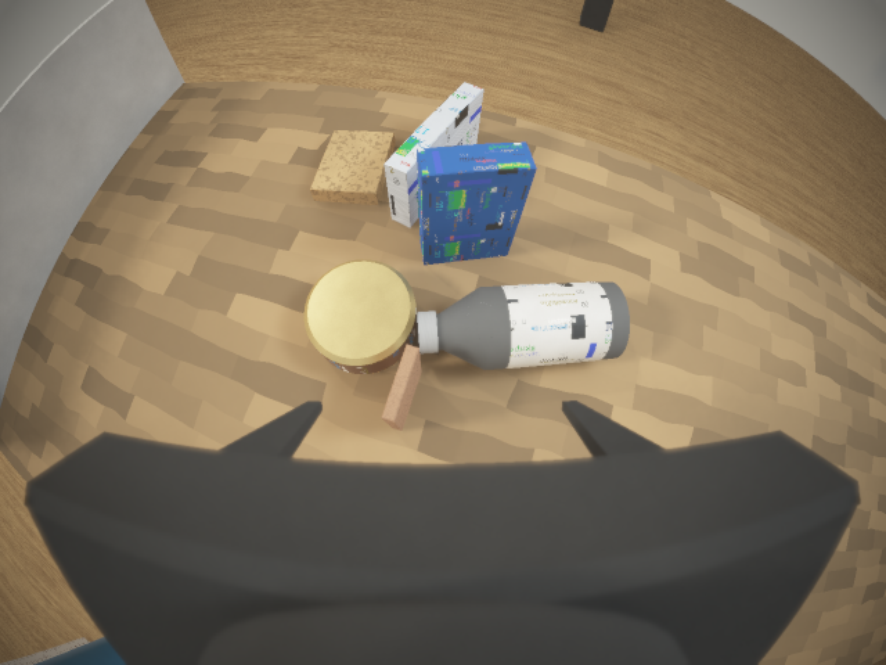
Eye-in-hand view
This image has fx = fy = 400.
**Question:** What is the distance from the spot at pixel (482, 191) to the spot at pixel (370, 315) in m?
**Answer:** 0.117

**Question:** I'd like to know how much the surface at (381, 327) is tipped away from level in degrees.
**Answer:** 0

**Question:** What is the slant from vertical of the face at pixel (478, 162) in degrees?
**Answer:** 89

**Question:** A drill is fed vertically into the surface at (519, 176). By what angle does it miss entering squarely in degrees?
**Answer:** 89

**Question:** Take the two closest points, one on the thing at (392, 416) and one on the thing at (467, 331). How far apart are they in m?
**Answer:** 0.006

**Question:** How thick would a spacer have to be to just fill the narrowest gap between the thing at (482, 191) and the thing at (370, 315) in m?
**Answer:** 0.029

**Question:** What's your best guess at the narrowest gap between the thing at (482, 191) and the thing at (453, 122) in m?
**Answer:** 0.017

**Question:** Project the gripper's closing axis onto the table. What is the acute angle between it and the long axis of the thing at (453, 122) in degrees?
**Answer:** 60

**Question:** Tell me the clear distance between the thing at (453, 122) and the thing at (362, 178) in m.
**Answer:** 0.020

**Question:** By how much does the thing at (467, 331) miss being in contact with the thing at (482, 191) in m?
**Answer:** 0.043

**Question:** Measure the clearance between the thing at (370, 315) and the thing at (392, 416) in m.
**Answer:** 0.011

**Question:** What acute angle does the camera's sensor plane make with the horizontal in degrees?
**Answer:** 19

